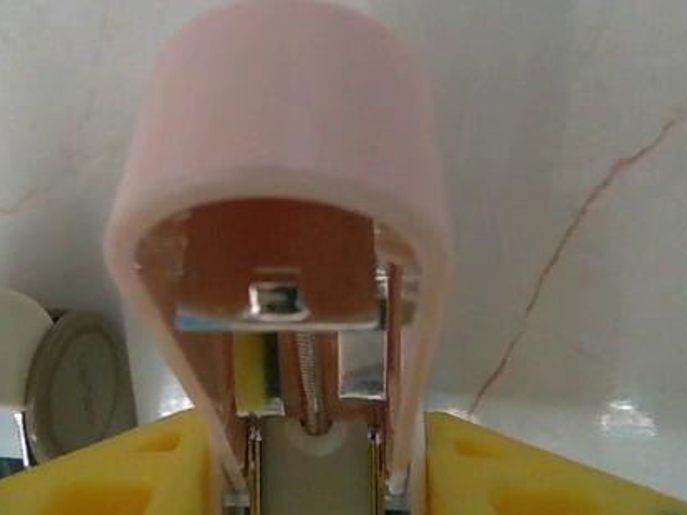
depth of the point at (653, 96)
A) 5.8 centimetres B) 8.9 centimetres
B) 8.9 centimetres

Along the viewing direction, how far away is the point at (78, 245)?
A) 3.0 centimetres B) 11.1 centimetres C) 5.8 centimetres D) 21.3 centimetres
B) 11.1 centimetres

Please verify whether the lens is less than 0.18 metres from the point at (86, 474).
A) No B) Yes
B) Yes

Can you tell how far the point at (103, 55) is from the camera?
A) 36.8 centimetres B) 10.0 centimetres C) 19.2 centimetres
B) 10.0 centimetres

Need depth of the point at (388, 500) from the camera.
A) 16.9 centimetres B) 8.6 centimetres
B) 8.6 centimetres

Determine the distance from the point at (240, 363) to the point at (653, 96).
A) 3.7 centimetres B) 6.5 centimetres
B) 6.5 centimetres

